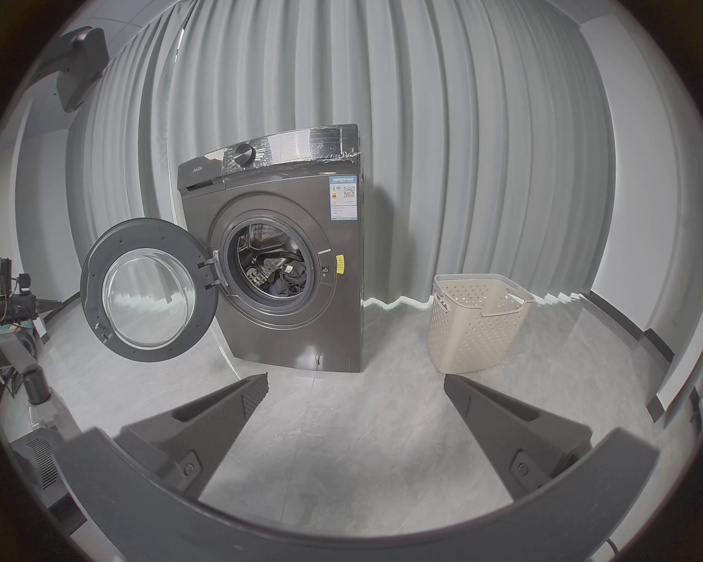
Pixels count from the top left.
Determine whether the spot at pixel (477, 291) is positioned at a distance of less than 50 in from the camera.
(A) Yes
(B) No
A
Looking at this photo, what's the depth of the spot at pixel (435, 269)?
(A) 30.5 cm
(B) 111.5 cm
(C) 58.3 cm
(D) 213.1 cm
B
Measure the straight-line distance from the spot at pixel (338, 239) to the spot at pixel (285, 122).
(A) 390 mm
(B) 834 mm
B
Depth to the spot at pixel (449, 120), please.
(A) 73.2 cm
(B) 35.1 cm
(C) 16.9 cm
A
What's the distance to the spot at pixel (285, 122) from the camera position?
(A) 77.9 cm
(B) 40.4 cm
A
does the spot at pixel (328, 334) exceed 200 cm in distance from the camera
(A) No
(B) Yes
A
